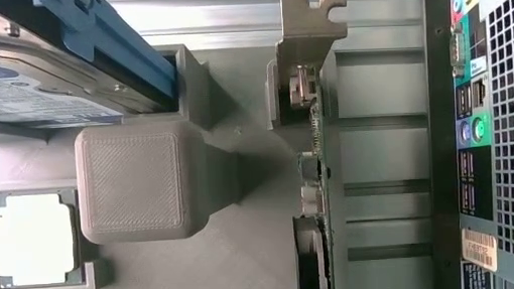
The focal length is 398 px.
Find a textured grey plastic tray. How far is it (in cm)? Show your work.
Location: (135, 179)
Edge pixels: (154, 121), (162, 240)
Apparent size = sqrt((162 - 154)^2 + (240 - 121)^2) = 119 px
Actual size: about 2.9 cm
Depth = focal length * actual size / apparent size = 398 * 2.9 / 119 = 9.7 cm
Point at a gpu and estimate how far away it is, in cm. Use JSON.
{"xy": [314, 250], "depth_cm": 16.1}
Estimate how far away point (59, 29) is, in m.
0.10
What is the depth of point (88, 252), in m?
0.22
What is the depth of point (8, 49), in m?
0.10
